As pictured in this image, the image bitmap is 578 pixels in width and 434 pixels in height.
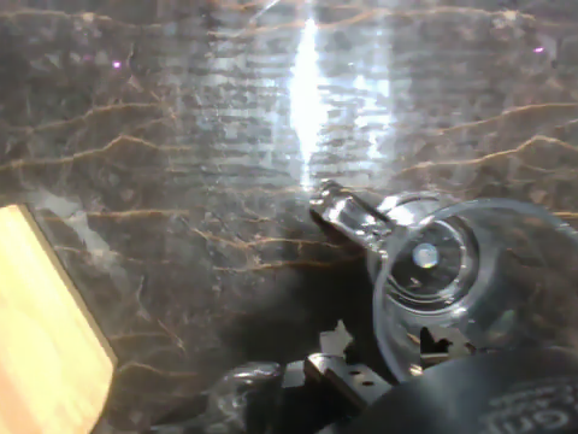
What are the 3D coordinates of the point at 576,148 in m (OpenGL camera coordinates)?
(0.168, 0.040, -0.320)

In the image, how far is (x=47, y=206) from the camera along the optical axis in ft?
1.083

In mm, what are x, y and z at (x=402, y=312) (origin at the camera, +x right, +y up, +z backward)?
(62, -52, -297)

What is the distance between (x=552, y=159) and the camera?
1.053ft

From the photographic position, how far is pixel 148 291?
13.05 inches

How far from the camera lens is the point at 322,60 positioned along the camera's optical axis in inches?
12.67

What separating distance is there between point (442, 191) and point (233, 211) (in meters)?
0.125

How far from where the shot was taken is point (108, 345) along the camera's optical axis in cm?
33.3

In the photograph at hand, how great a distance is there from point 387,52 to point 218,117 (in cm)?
10.6

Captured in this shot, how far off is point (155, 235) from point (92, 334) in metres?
0.071

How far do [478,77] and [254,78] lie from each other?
131mm

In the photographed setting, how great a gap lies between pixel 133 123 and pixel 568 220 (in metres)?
0.265

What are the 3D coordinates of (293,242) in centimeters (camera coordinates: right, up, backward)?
(0.3, -1.6, -32.8)

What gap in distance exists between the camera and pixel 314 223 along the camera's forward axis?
32.7 centimetres

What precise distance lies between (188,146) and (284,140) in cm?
5.8

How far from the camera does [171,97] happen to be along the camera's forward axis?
0.325 metres

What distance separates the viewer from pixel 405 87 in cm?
32.1

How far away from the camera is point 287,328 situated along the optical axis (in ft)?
1.084
